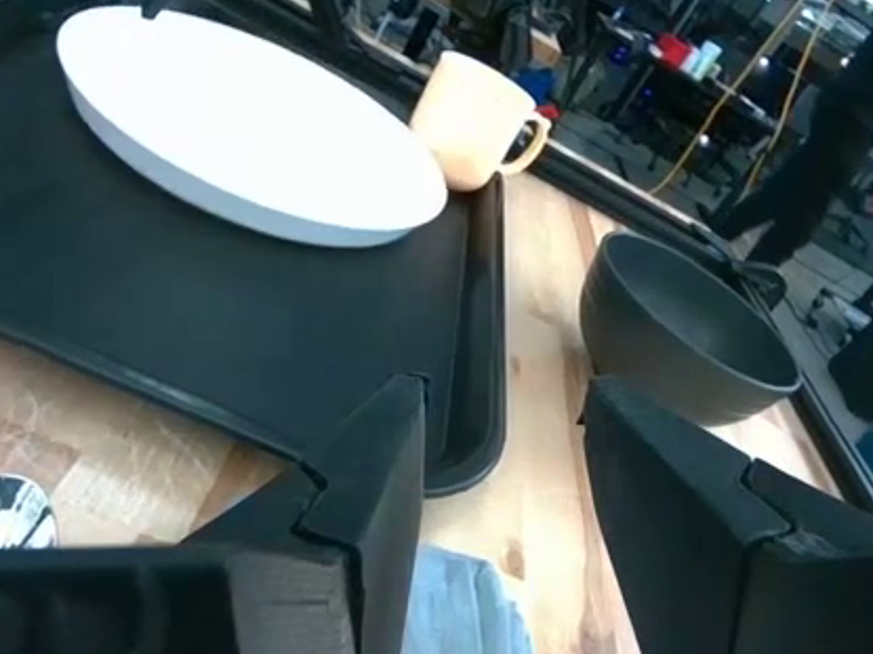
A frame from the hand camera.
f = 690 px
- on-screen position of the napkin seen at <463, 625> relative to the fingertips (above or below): Below.
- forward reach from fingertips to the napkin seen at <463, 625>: 8.8 cm.
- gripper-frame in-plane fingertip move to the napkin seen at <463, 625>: Left by 0.7 cm / down by 13.6 cm.
